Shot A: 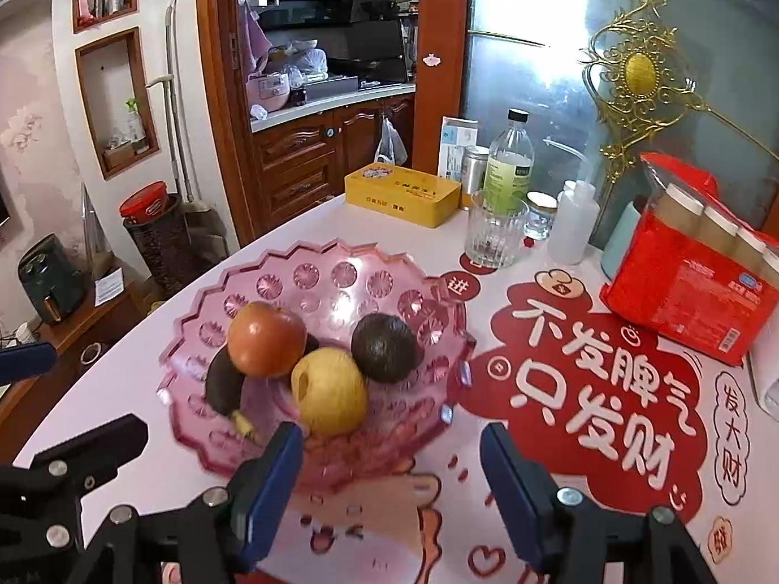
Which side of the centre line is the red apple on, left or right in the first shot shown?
left
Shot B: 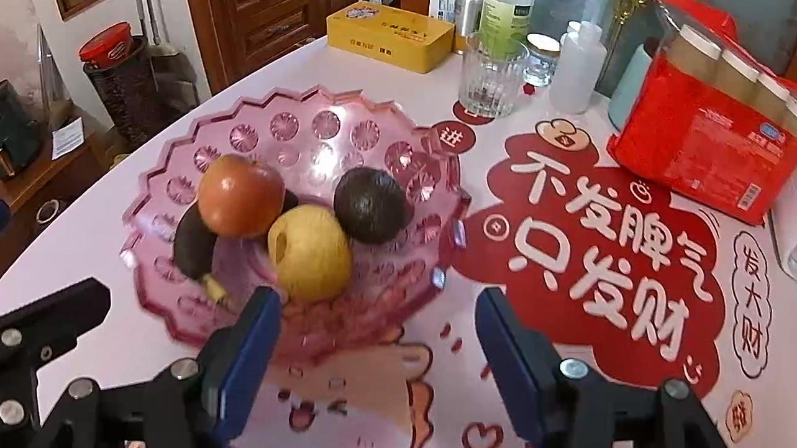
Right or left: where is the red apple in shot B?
left
